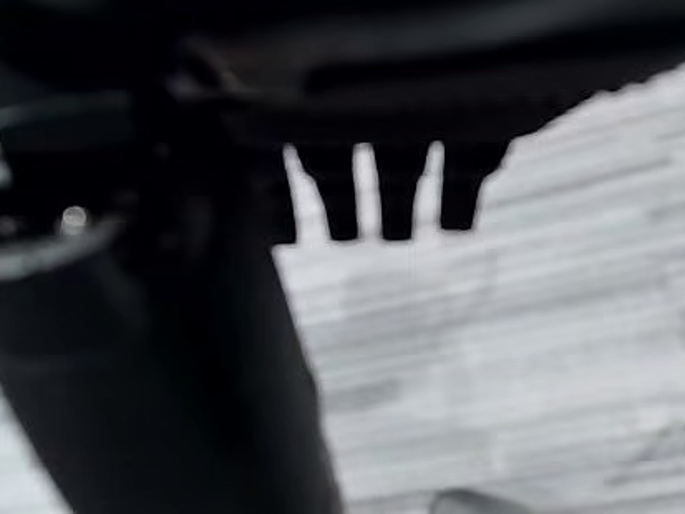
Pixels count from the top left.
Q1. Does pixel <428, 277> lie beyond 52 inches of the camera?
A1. no

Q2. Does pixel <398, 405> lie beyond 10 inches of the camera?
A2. yes

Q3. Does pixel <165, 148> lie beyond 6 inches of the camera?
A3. no

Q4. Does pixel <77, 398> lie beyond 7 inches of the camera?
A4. no

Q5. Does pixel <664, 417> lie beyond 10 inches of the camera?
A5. yes

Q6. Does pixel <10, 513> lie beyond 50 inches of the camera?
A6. no

